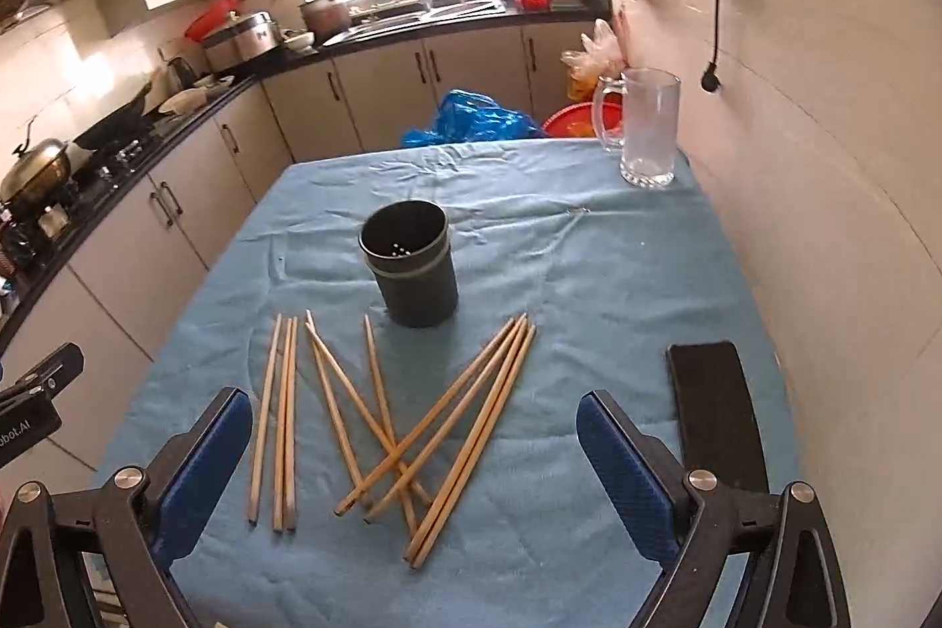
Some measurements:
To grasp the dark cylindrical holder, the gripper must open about 73 mm.
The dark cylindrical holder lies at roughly 344 mm from the camera.
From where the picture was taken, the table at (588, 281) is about 397 mm away.
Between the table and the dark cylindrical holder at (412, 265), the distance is 191 mm.
